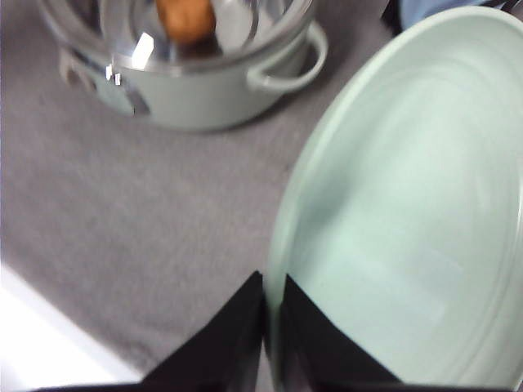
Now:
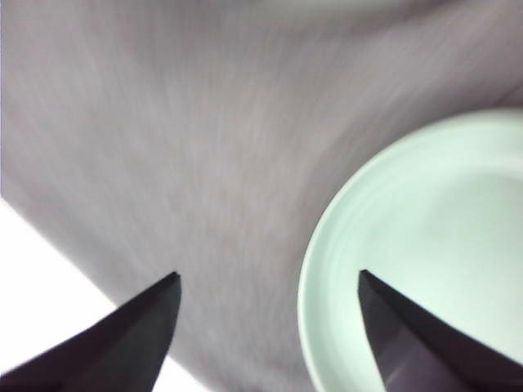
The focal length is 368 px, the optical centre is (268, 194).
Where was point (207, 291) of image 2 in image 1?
[109, 281]
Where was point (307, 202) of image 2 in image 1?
[177, 223]
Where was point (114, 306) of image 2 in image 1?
[39, 295]
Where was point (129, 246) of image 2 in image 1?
[54, 252]
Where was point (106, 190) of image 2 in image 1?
[41, 215]
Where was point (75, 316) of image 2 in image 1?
[8, 303]
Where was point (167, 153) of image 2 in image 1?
[87, 192]
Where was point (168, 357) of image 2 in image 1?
[77, 328]
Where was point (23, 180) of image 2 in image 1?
out of view
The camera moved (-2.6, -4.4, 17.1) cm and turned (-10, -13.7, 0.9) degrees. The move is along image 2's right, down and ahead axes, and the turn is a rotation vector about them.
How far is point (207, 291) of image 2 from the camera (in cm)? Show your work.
In image 1: (109, 281)
Lens distortion: small
With the camera's turn undone = (109, 281) rotated by (10, 13.7, -0.9) degrees = (209, 213)
Disparity in y = 213 − 291 = -78 px
Pixels from centre = 213 − 194 = 19 px
Depth = (focal length × move down − pixels from centre × move ahead) ÷ disparity = (368 × (-4.4) − 19 × 17.1) ÷ (-78) = (-1619.2 − 324.9) ÷ (-78) = -1944.1 ÷ (-78) = 24.9 cm
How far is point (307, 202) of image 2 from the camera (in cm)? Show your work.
In image 1: (177, 223)
Lens distortion: small
With the camera's turn undone = (177, 223) rotated by (10, 13.7, -0.9) degrees = (267, 159)
Disparity in y = 159 − 202 = -43 px
Pixels from centre = 159 − 194 = -35 px
Depth = (focal length × move down − pixels from centre × move ahead) ÷ disparity = (368 × (-4.4) − (-35) × 17.1) ÷ (-43) = (-1619.2 − (-598.5)) ÷ (-43) = -1020.7 ÷ (-43) = 23.7 cm
